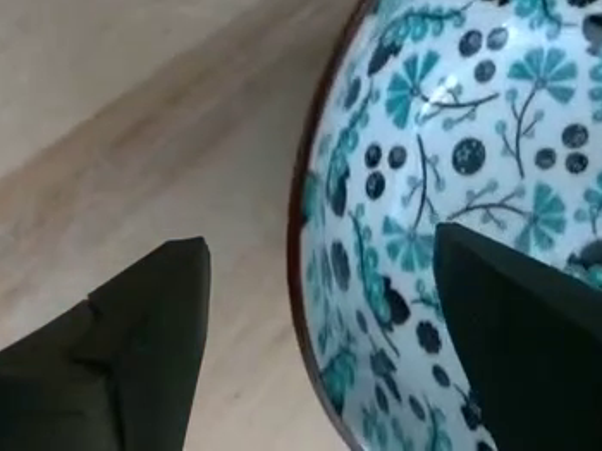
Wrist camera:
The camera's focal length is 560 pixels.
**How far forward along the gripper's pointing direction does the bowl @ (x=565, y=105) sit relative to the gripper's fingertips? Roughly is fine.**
2 cm

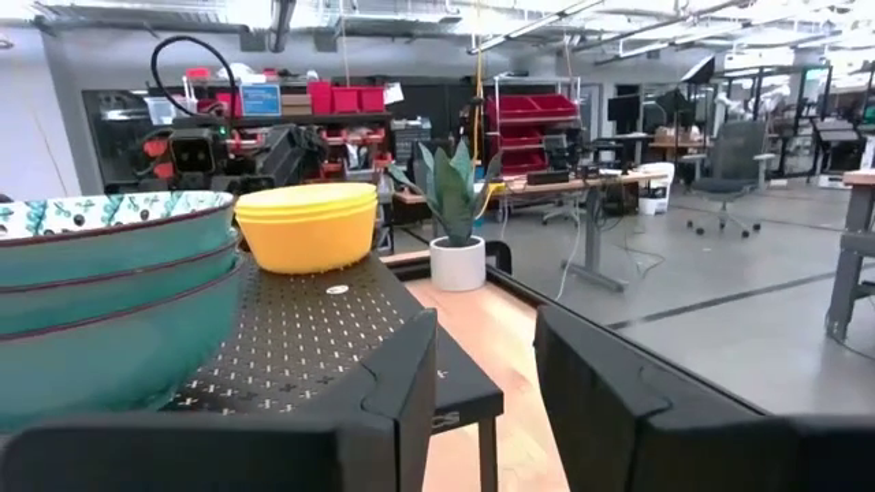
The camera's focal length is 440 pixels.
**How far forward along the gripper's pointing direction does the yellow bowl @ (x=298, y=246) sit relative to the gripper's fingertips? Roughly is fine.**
22 cm

